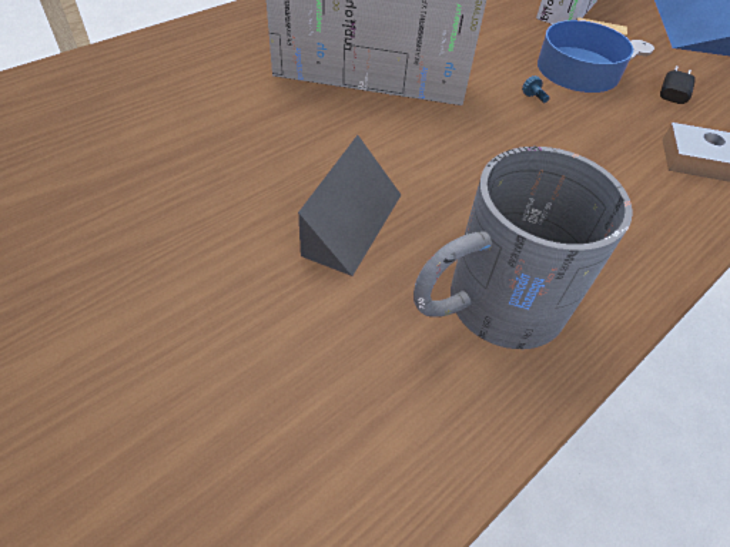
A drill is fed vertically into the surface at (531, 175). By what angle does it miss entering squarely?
about 90°
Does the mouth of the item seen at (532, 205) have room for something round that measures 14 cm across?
no
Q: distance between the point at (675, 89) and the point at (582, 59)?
about 10 cm
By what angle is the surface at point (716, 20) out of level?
about 22°
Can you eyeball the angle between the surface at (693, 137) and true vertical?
about 90°
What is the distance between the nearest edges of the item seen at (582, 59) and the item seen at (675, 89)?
about 4 cm
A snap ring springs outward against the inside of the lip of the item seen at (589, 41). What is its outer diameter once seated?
about 8 cm
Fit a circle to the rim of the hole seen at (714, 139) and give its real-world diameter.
about 2 cm
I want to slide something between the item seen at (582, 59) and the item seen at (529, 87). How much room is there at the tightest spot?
about 3 cm
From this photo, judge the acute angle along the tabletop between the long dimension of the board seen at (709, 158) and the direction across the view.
about 13°
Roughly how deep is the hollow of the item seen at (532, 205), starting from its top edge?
about 9 cm
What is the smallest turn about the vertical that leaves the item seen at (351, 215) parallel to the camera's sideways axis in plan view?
about 66°
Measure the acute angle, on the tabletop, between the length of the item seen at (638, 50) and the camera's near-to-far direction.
about 38°
